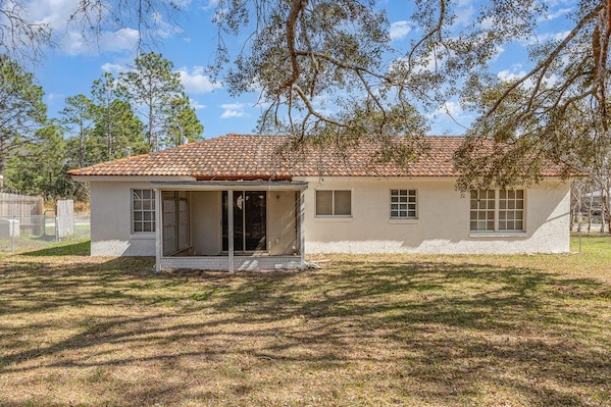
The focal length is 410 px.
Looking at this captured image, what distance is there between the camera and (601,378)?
4729 millimetres

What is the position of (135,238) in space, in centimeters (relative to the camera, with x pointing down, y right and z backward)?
(121, -596, -1426)

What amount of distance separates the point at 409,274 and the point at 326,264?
2.72 metres

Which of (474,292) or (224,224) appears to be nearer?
(474,292)

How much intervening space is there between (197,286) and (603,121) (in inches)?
398

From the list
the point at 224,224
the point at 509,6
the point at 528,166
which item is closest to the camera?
the point at 509,6

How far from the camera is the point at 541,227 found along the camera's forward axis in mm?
15170

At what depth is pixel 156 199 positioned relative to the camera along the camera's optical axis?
1125cm

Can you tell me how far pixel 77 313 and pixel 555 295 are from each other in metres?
9.81

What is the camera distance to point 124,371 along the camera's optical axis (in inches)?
194

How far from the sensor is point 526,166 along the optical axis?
11641 millimetres

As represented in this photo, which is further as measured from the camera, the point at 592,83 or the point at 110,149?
the point at 110,149

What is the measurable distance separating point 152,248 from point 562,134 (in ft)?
43.0

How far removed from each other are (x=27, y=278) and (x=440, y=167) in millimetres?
13244

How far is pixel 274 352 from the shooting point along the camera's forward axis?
220 inches

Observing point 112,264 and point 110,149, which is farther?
point 110,149

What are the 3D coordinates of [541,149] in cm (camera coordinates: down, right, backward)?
(-147, 643, -1105)

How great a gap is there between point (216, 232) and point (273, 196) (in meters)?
2.40

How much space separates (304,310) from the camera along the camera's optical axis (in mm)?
7756

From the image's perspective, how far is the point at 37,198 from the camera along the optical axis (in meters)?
23.1

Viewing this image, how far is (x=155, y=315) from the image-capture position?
290 inches

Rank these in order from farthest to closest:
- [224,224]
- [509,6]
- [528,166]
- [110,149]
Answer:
[110,149]
[224,224]
[528,166]
[509,6]

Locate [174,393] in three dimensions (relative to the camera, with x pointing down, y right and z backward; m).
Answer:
(2.04, -1.40, -4.38)
